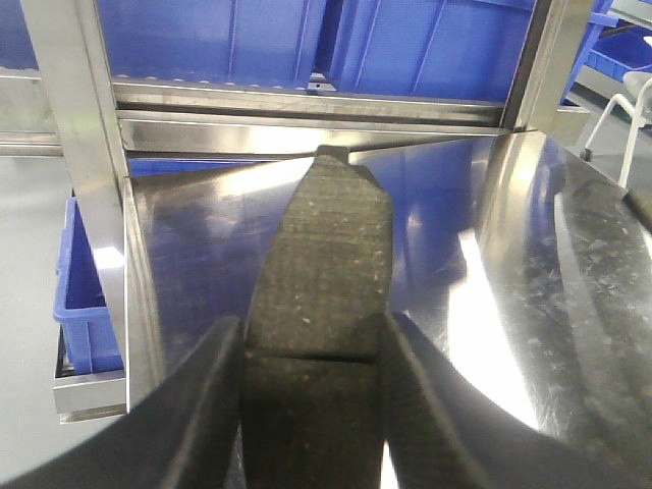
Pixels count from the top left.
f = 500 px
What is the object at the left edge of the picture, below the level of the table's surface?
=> It is a blue plastic bin.
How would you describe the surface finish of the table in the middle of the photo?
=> Shiny, with blurry reflections
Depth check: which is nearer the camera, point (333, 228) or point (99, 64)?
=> I'd say point (333, 228).
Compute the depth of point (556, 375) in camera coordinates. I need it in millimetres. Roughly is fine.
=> Its depth is about 406mm.
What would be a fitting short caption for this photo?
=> Dark gripper over a shiny metal table
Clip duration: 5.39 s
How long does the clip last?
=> 5.39 s
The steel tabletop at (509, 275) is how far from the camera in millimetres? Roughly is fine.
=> 503mm from the camera.
